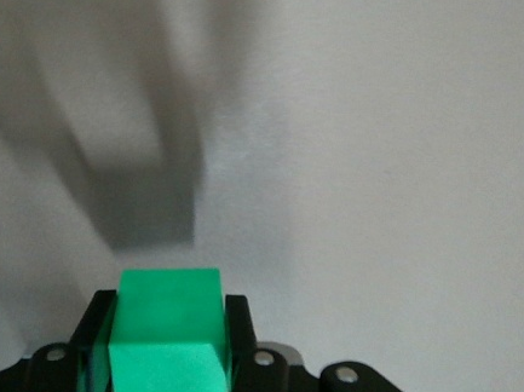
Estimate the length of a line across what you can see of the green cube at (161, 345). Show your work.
Real size ~ 3.2 cm
Edges: (109, 346), (225, 344)
Apparent size = sqrt((225 - 109)**2 + (346 - 344)**2) = 116 px
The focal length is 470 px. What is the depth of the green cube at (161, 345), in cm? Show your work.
Distance from the camera = focal length * real size / apparent size = 470 * 3.2 / 116 = 13.0 cm
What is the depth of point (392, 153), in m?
0.180
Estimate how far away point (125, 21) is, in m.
0.141
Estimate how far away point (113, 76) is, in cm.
15.1
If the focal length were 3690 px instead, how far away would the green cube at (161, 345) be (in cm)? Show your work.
Distance from the camera = focal length * real size / apparent size = 3690 * 3.2 / 116 = 101.8 cm
